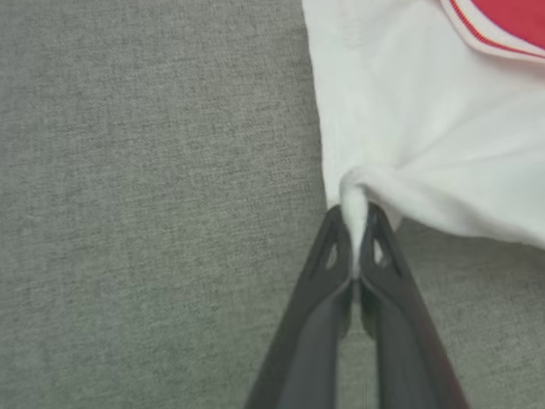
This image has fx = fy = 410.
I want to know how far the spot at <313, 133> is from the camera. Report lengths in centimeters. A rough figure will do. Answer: 14
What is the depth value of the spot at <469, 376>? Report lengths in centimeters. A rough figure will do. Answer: 12
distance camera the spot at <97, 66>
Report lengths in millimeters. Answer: 146
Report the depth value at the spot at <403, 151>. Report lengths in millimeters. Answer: 130
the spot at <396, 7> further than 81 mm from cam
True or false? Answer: True.
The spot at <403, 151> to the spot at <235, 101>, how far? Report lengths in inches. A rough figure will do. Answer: 2
